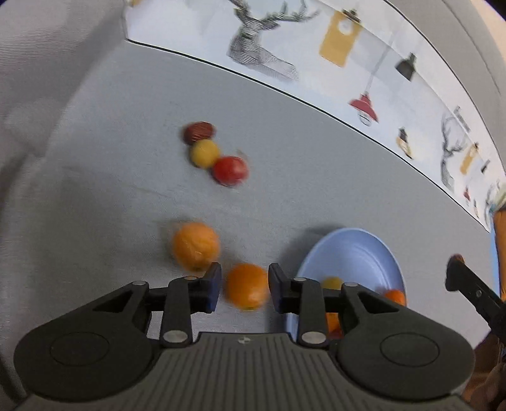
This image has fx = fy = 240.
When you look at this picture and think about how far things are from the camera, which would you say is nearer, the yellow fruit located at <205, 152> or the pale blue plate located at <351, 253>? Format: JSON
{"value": "yellow fruit"}

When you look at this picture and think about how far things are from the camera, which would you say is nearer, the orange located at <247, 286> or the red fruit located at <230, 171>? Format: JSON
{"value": "orange"}

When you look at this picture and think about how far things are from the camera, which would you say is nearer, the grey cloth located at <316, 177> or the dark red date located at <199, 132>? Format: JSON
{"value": "dark red date"}

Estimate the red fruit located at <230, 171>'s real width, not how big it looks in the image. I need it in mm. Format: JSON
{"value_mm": 32}

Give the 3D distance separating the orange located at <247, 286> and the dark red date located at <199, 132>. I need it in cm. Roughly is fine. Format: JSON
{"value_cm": 15}

